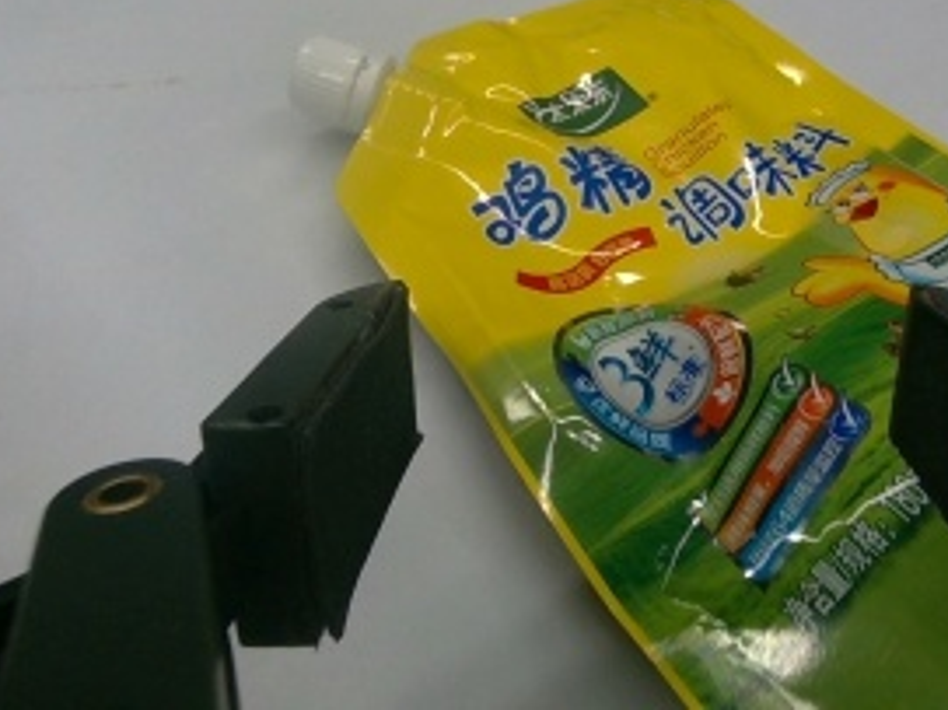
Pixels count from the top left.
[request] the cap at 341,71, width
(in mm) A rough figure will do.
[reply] 20
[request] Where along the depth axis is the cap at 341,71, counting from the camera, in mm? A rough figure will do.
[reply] 184
